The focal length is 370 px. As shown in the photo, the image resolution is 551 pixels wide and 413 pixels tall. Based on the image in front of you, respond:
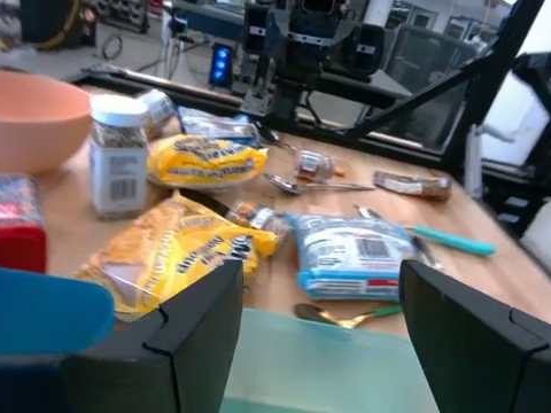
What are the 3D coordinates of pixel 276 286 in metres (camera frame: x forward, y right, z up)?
(0.329, 0.001, -0.070)

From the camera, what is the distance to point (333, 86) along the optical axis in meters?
1.17

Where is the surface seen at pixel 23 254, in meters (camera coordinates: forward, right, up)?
(0.254, -0.169, -0.032)

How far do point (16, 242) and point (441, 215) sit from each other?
523 millimetres

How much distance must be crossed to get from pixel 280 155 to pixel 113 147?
0.33 m

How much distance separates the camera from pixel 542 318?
0.38 m

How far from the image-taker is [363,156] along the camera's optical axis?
72.1 centimetres

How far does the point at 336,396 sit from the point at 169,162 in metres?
0.26

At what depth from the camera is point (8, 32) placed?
13.739 ft

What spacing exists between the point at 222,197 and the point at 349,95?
0.87 metres

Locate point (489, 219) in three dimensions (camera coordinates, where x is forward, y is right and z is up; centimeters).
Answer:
(58.3, 34.7, -2.1)

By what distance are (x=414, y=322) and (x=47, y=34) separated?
5.29 meters

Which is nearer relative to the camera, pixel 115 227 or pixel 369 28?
pixel 115 227

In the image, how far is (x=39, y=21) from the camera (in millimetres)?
4141

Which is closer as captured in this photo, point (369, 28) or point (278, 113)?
point (369, 28)

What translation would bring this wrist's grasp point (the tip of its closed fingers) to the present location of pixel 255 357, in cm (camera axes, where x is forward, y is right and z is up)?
(14.9, -2.9, -8.5)

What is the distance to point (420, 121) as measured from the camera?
0.84 metres

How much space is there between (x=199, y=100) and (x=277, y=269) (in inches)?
18.71

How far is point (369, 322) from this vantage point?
12.38 inches

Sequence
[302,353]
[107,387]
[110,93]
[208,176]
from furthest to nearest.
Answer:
[110,93]
[208,176]
[302,353]
[107,387]

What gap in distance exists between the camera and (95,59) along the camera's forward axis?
14.415ft

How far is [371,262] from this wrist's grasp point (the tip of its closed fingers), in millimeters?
224

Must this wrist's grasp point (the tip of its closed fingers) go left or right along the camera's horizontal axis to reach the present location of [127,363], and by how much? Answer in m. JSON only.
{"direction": "left", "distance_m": 0.032}

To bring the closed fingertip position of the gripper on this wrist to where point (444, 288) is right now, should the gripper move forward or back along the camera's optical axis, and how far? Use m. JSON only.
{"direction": "back", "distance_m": 0.026}

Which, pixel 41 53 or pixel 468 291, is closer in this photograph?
pixel 468 291

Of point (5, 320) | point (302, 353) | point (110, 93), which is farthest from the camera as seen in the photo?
point (110, 93)

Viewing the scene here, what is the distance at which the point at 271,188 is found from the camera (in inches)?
19.57
